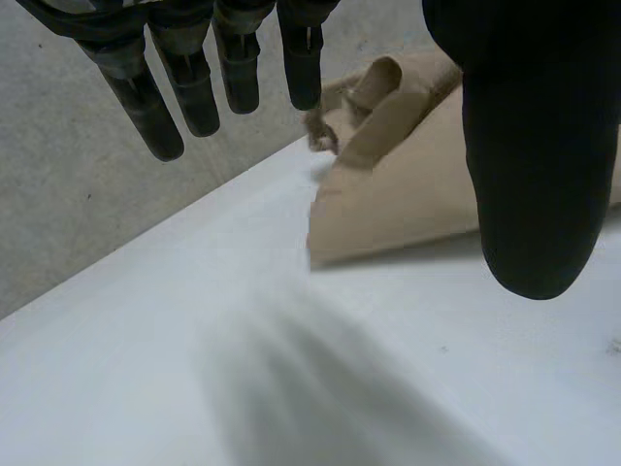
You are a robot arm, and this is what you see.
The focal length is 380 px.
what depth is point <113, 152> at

Approx. 63.5 centimeters

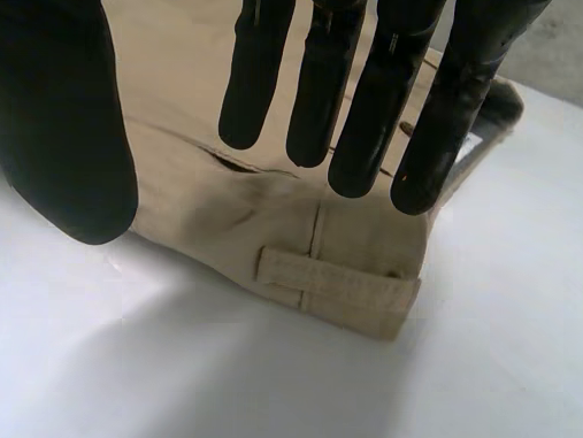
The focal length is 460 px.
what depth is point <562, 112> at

Approx. 55.7 centimeters

